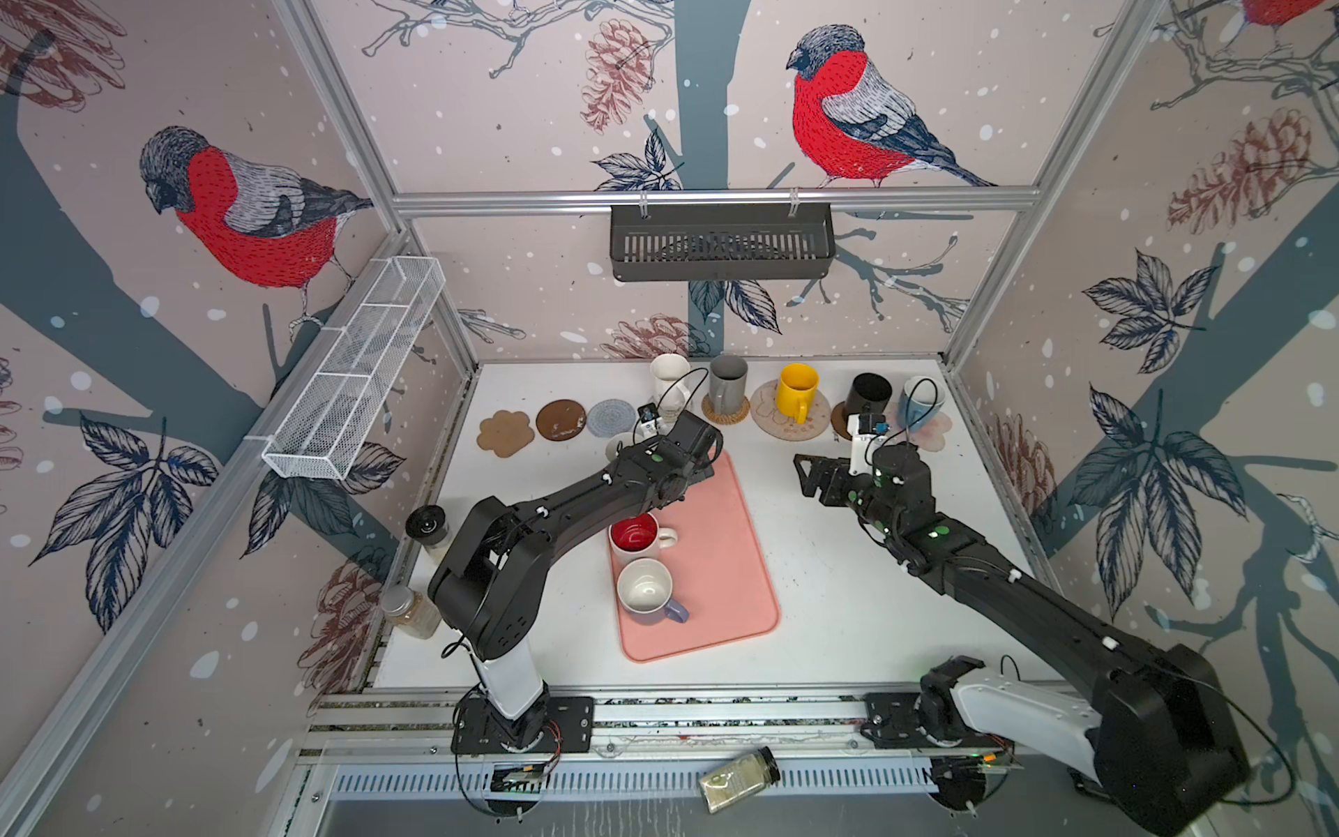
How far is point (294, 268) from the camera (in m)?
0.744
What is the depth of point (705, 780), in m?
0.670
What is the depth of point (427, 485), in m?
1.077
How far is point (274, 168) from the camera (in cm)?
70.9
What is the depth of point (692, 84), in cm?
83.8
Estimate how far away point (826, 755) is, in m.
0.724
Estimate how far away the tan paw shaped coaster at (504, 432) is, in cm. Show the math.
True size: about 11.6 cm
Endpoints: (479, 445), (529, 420)
Size in pixels = sqrt((529 - 479)^2 + (445 - 420)^2) = 56 px
Focal length: about 510 px
Depth = focal length * true size / size in pixels = 510 * 11.6 / 56 = 105.6 cm
